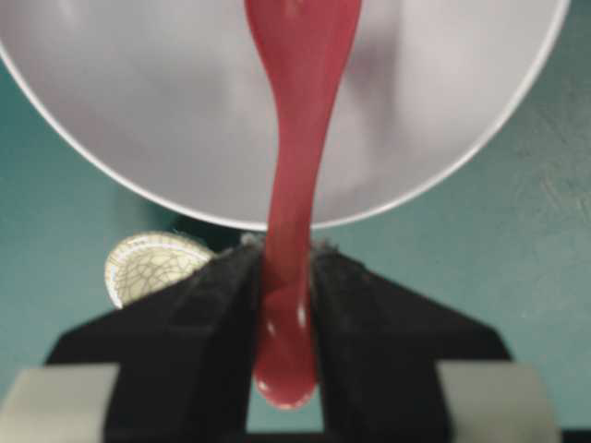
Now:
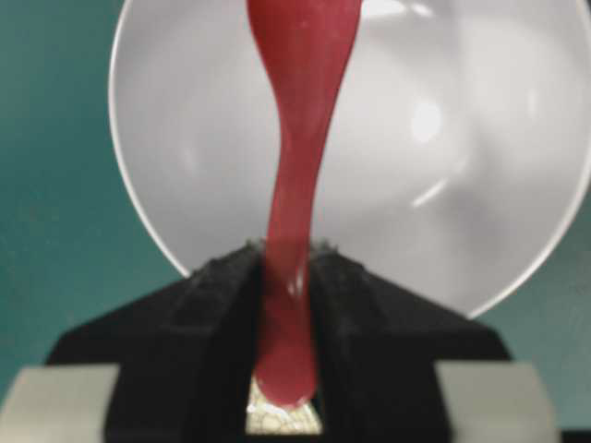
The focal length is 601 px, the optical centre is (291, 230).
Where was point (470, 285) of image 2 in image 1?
[409, 160]
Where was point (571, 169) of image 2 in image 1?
[533, 24]
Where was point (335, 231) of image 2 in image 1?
[259, 94]
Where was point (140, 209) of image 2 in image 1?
[17, 74]
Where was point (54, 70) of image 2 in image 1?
out of view
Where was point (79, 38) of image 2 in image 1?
out of view
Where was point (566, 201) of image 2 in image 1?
[524, 64]
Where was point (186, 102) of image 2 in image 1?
out of view
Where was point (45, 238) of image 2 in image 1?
out of view
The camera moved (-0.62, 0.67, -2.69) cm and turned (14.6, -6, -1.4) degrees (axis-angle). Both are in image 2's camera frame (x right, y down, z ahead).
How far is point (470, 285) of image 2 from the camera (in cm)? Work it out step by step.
In image 1: (409, 160)
Lens distortion: small
Corrected for the turn = (409, 160) rotated by (-14.6, 6, 1.4) degrees = (477, 318)
Disparity in y = 318 - 285 = 33 px
Pixels from centre = 318 - 230 = 88 px
Depth = (focal length * move down - pixels from centre * move ahead) / disparity = (601 * 0.67 - 88 * (-2.69)) / 33 = (402.67 - (-236.72)) / 33 = 639.39 / 33 = 19.4 cm
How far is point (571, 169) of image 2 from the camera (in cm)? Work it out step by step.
In image 1: (533, 24)
Lens distortion: small
Corrected for the turn = (533, 24) rotated by (-14.6, 6, 1.4) degrees = (598, 186)
Disparity in x = 598 - 571 = 27 px
Pixels from centre = 598 - 291 = 307 px
Depth = (focal length * move right - pixels from centre * move ahead) / disparity = (601 * (-0.62) - 307 * (-2.69)) / 27 = (-372.62 - (-825.83)) / 27 = 453.21 / 27 = 16.8 cm
